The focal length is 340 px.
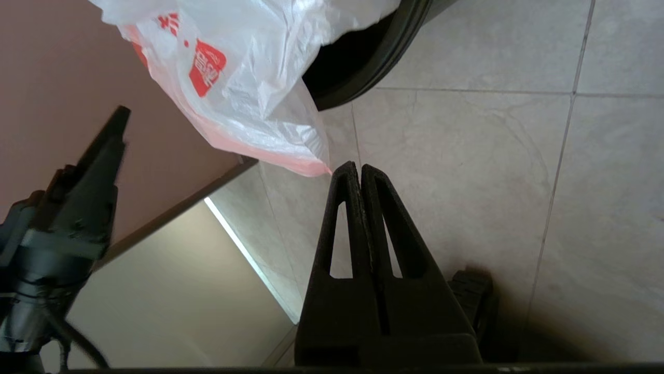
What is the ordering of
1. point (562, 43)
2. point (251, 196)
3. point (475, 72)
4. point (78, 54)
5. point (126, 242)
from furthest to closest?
1. point (251, 196)
2. point (126, 242)
3. point (78, 54)
4. point (475, 72)
5. point (562, 43)

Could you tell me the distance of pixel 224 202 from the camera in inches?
41.88

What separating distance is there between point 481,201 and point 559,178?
0.363 ft

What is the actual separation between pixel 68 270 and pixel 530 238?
1.822 feet

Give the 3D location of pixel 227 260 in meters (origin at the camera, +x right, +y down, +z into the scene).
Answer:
(-0.379, 0.257, 1.204)

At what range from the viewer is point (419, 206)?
589 mm

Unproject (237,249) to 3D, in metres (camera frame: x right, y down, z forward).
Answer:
(-0.346, 0.219, 1.221)

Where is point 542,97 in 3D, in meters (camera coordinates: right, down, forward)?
(0.244, -0.107, 0.387)

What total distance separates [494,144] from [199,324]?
1141 mm

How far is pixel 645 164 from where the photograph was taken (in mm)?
363

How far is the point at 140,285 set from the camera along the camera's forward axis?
1004 mm

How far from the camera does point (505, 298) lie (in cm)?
58.5

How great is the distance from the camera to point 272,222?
3.104ft

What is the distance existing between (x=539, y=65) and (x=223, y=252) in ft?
3.553

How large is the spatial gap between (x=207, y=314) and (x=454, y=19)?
118.8cm

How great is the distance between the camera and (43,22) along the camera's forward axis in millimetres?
482

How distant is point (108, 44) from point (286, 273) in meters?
0.762

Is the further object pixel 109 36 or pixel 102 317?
pixel 102 317

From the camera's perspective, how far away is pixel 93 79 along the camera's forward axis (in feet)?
1.785

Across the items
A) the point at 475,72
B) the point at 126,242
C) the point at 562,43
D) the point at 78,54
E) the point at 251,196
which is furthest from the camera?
the point at 251,196

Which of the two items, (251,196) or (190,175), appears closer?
(190,175)

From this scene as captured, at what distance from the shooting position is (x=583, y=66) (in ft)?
1.145
